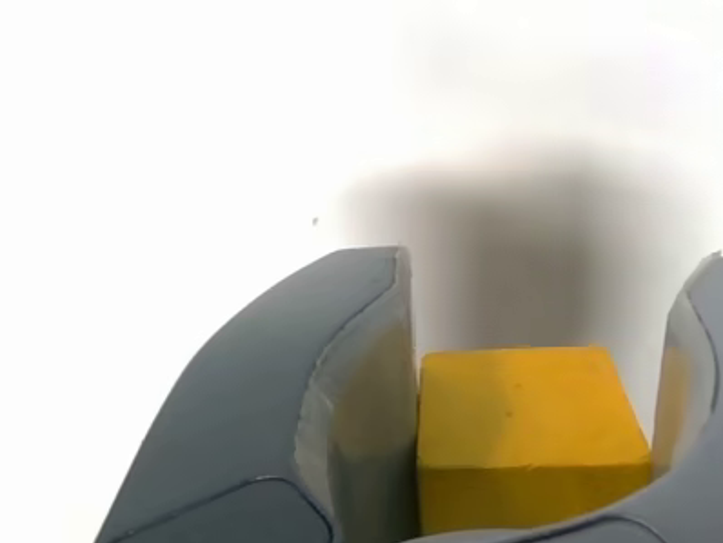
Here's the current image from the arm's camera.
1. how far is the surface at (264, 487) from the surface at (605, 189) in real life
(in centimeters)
18.0
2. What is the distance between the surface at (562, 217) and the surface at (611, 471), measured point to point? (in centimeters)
13.4
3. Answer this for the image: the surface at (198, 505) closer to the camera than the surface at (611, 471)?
Yep.
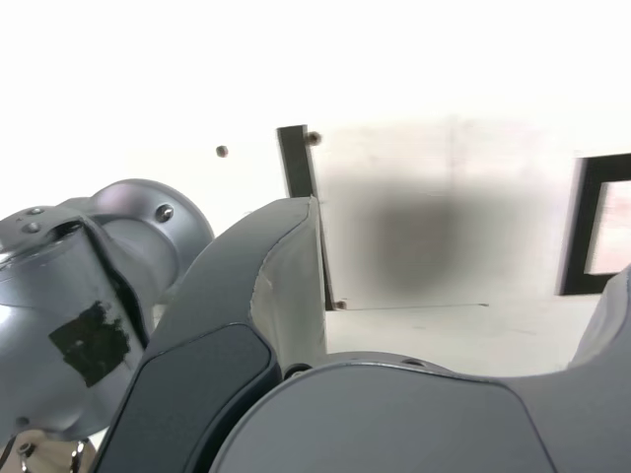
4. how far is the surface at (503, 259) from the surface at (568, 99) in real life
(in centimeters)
11.1
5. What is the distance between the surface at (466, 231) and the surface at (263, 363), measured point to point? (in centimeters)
23.5
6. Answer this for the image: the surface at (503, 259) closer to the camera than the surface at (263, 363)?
Nope.
